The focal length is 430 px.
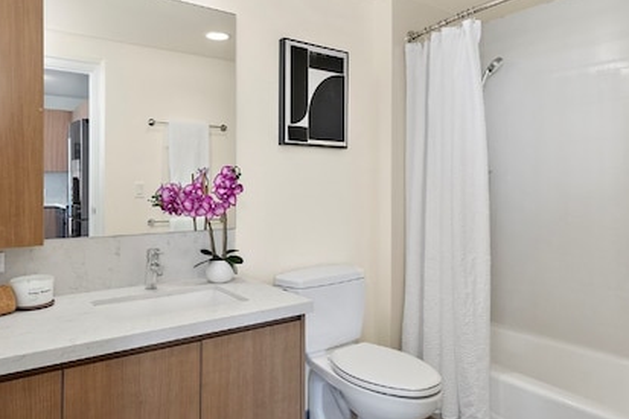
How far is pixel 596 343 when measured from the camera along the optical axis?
2.57 meters

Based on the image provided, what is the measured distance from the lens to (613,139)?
8.19 feet

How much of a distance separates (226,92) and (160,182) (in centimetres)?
54

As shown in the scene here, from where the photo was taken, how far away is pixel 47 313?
1.39 meters

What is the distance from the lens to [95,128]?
5.49 feet

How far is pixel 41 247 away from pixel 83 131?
1.56ft

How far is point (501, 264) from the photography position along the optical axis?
2945 mm

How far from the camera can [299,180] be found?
2306 mm

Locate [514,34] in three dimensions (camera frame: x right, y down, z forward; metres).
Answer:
(1.27, -1.13, 2.87)

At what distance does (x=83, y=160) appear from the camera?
1.64m

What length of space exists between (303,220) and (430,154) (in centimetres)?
79

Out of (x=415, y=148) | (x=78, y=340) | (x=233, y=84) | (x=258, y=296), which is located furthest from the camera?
(x=415, y=148)

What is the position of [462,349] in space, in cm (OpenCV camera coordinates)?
(74, 71, 228)

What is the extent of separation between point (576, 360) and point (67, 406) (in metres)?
2.63

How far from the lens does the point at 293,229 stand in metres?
2.29

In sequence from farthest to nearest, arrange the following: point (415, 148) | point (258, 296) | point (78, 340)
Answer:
1. point (415, 148)
2. point (258, 296)
3. point (78, 340)

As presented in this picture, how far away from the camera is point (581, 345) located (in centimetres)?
262

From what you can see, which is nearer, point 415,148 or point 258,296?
point 258,296

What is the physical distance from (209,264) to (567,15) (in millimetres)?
2500

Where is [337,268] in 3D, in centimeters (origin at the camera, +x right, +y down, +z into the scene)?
(11, 31, 229)

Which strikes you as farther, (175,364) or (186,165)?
(186,165)

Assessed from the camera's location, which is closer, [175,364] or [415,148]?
[175,364]

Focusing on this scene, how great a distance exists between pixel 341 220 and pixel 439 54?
1.05 m
